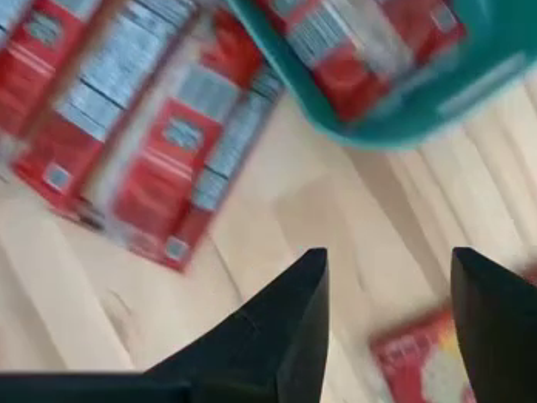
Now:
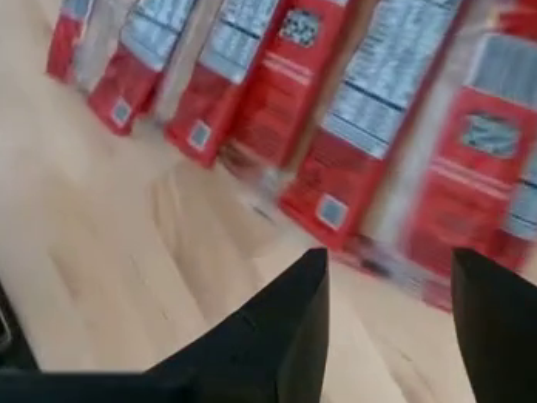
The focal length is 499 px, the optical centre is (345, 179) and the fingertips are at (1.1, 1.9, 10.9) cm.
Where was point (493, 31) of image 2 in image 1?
[193, 63]
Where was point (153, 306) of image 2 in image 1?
out of view
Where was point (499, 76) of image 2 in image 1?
[195, 94]
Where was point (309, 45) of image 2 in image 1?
[50, 44]
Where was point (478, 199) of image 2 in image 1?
[173, 179]
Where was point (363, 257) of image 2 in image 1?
[82, 214]
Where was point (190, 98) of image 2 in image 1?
out of view
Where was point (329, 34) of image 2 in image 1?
[68, 40]
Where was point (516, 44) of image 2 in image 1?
[209, 74]
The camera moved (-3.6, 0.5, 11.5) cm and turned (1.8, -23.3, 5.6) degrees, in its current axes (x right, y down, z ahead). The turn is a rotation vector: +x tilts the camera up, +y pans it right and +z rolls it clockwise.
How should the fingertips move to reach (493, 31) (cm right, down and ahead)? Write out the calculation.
Match in image 1: (193, 63)
Lens distortion: small
Corrected for the turn = (193, 63) rotated by (-1.8, 23.3, -5.6) degrees = (391, 89)
Shift in x = 391 - 493 = -102 px
Pixels from centre = 391 - 345 = 46 px
Depth = (focal length × move right - pixels from centre × move ahead) / shift = (499 × (-3.6) - 46 × 11.5) / (-102) = (-1796.4 - 529) / (-102) = -2325.4 / (-102) = 22.8 cm
Right of the camera = (x - centre x) × depth / focal length = (493 - 345) × 22.8 / 499 = 6.8 cm
Down from the camera = (y - centre y) × depth / focal length = (31 - 179) × 22.8 / 499 = -6.8 cm
Offset = (right, down, depth) - fingertips = (6.8, -6.8, 22.8) - (1.1, 1.9, 10.9) = (5.7, -8.7, 11.9) cm
Would the fingertips close on that exact spot? no
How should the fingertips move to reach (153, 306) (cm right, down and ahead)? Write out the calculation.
Match in image 1: out of view, so can't triangulate
Depth by eye ≈ 32.8 cm
Right of the camera = (x - centre x) × depth / focal length = (153 - 345) × 32.8 / 499 = -12.6 cm
Down from the camera = (y - centre y) × depth / focal length = (306 - 179) × 32.8 / 499 = 8.3 cm
Offset = (right, down, depth) - fingertips = (-12.6, 8.3, 32.8) - (1.1, 1.9, 10.9) = (-13.7, 6.4, 21.9) cm
Would the fingertips close on that exact spot? no
